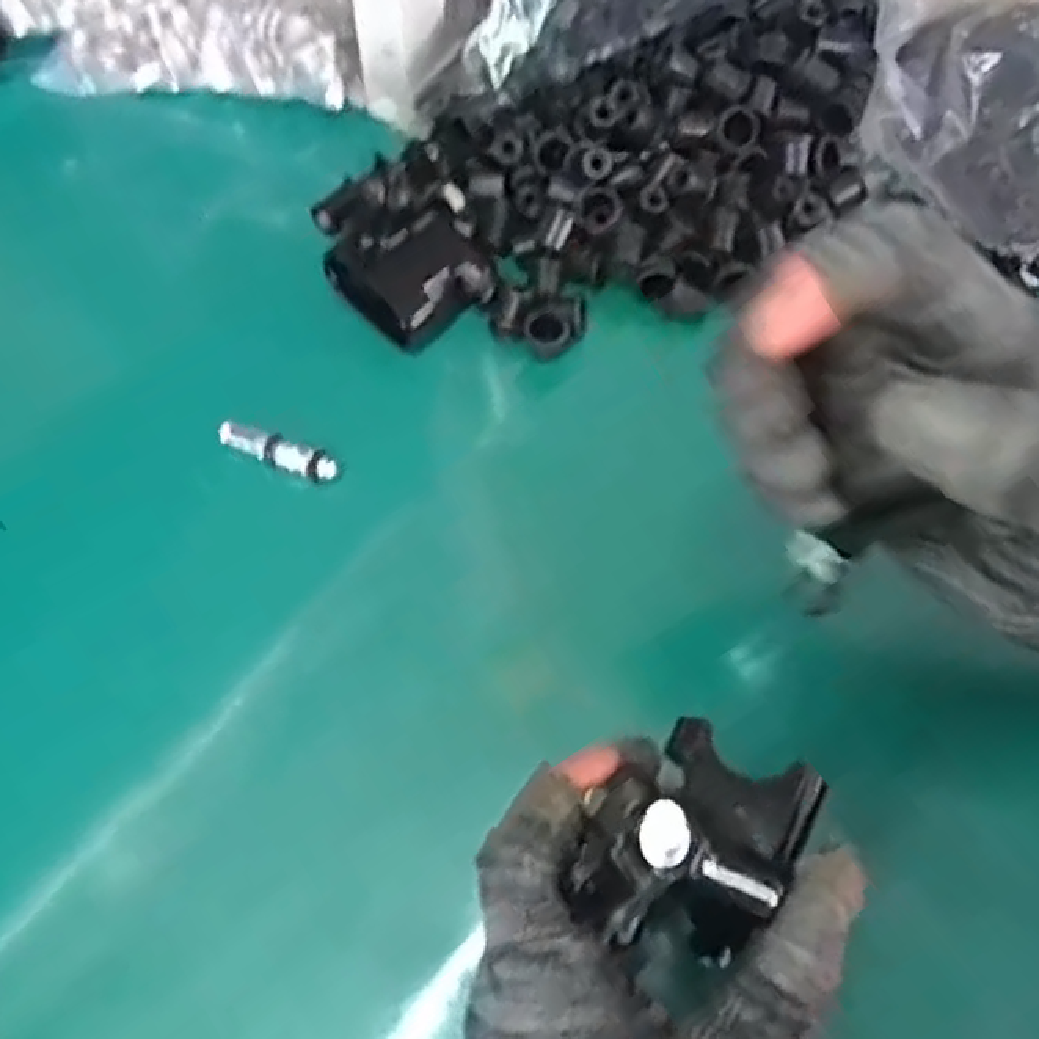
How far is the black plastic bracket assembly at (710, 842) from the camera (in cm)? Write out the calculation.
Edge pixels: (708, 722), (610, 947)
Real size ≈ 6.3 cm
Size in pixels = √((708 − 610)² + (947 − 722)²) = 245 px
Focal length ≈ 980 px
Distance = focal length × real size ÷ size in pixels = 980 × 6.3 ÷ 245 = 25.2 cm
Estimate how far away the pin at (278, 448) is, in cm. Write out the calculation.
Edge pixels: (218, 430), (341, 473)
Real size ≈ 5.3 cm
Size in pixels = √((341 − 218)² + (473 − 430)²) = 130 px
Distance = focal length × real size ÷ size in pixels = 980 × 5.3 ÷ 130 = 40.0 cm
